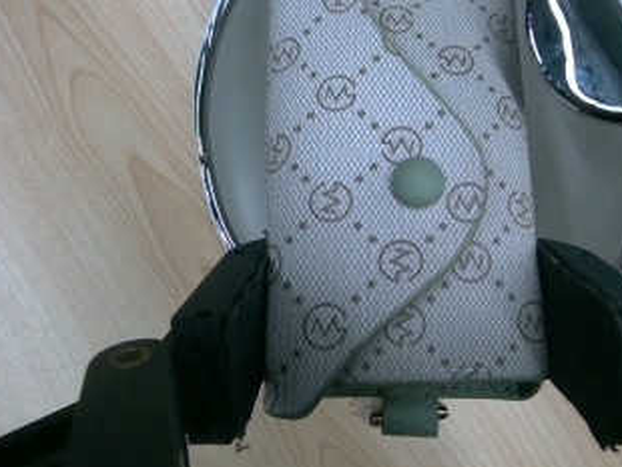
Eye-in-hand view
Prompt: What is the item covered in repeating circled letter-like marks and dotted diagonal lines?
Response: A wallet-style case or pouch

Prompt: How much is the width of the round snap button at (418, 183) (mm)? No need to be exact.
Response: 11 mm.

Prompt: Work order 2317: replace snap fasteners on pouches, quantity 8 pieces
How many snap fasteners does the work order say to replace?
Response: The work order says to replace 8 pieces.

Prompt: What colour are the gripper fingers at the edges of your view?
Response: Black

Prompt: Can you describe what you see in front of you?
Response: My two dark gripper fingers are on either side of a patterned case with a curved flap and a green snap. Behind it is a pale, rounded object with a shiny metallic rim, and beneath everything is a light wood-grain surface. Another shiny, curved object is partly visible at the upper right.

